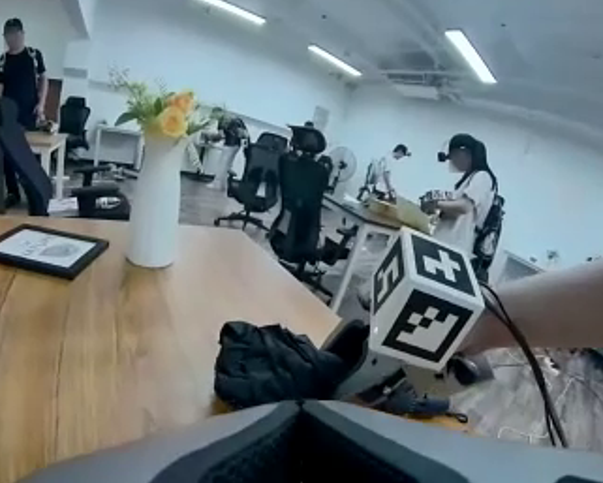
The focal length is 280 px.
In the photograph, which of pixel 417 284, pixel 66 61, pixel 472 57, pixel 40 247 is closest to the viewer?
pixel 417 284

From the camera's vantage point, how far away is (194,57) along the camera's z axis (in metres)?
4.576

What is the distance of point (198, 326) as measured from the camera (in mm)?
382

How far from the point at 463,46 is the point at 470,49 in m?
0.108

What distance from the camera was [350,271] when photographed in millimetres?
2165

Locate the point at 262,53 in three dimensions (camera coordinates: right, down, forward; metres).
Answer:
(-0.749, -3.756, 5.132)

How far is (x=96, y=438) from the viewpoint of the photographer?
0.180 m

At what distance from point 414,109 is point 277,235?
496.1 centimetres

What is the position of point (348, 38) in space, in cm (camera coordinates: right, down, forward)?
(91.1, -389.0, 485.3)

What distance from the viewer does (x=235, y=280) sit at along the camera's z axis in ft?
1.799

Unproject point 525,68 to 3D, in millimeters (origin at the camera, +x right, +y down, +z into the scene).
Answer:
(3628, -2888, 3631)

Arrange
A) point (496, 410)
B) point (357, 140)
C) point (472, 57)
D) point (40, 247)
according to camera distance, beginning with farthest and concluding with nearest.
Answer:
point (357, 140), point (472, 57), point (496, 410), point (40, 247)

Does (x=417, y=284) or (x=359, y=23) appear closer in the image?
(x=417, y=284)

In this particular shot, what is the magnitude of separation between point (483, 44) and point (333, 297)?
4.622 meters

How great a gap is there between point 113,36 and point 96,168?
158.65 inches

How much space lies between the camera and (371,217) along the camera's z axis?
205.8 centimetres

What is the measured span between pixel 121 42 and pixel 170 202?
5.514 meters

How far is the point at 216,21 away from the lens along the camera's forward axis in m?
4.455

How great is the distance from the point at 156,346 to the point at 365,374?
0.255m

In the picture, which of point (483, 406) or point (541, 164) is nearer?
point (483, 406)

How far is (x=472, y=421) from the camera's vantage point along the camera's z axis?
1.416 metres

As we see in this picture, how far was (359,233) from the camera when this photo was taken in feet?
6.486

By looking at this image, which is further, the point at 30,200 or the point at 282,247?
the point at 282,247
